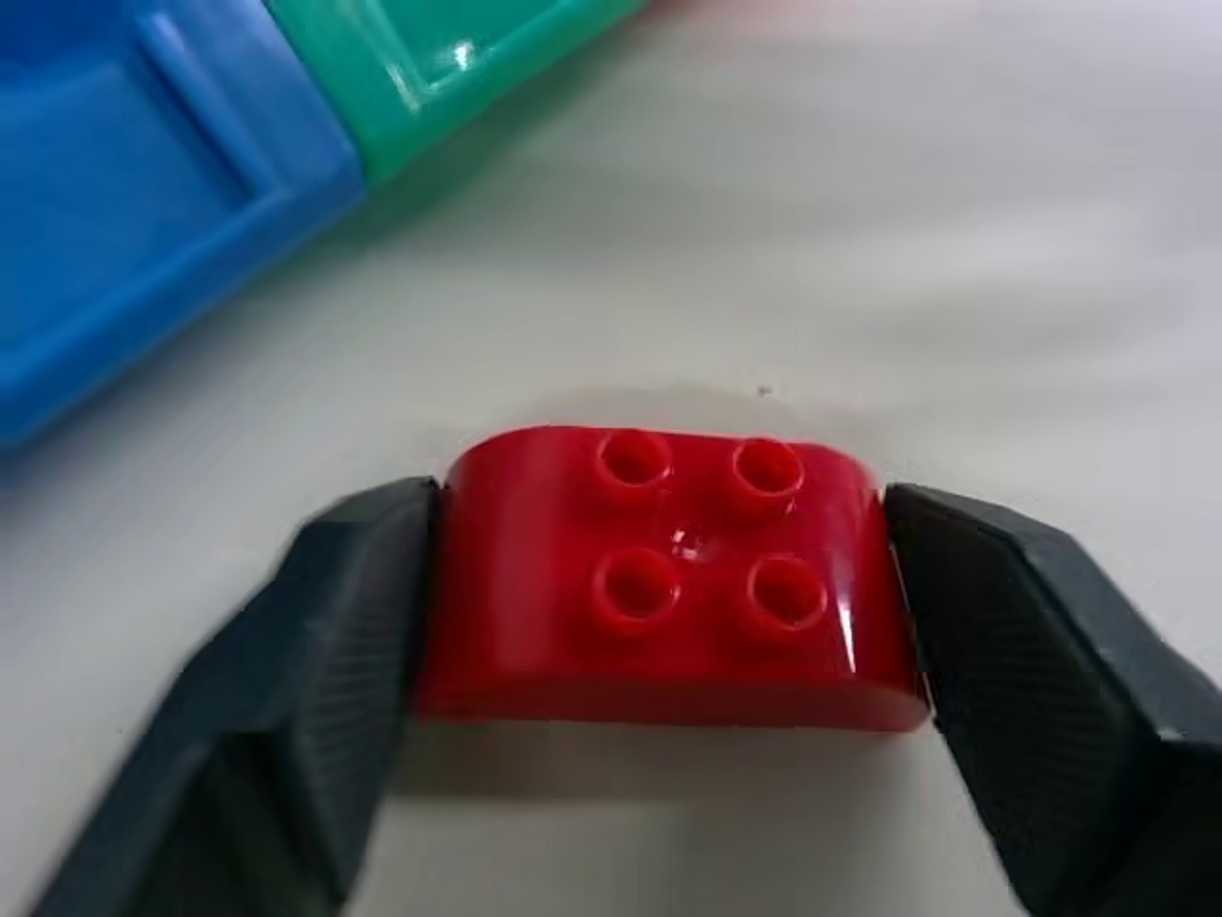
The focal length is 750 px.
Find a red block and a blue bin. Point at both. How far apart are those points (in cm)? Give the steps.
Red block: pixel (638, 577), depth ≈ 8.2 cm
Blue bin: pixel (176, 151), depth ≈ 8.9 cm
Gap in the image plane ≈ 7.5 cm
Depth gap = 8.9 - 8.2 = 0.7 cm
Straight-line distance = √(gap in the image plane² + depth gap²) = √(7.5² + 0.7²) = 7.5 cm
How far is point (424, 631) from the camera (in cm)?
8.7
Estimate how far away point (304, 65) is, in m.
0.096
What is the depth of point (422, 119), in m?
0.106
